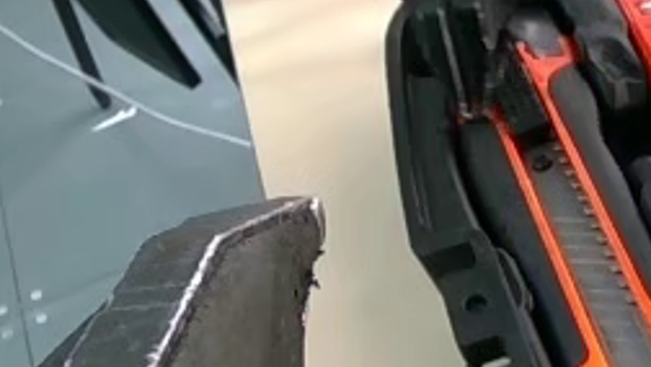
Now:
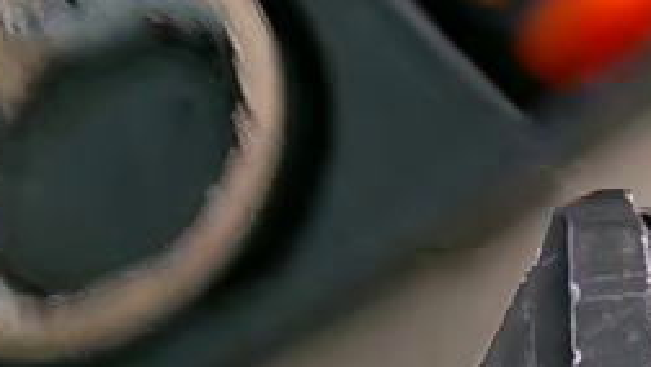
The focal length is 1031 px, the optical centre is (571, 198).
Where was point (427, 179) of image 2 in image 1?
out of view
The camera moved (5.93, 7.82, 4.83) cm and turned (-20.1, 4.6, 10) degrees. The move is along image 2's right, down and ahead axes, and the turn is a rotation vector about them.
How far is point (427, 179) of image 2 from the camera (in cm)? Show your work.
Same point in image 1: out of view, so can't triangulate
Depth by eye ≈ 11.4 cm
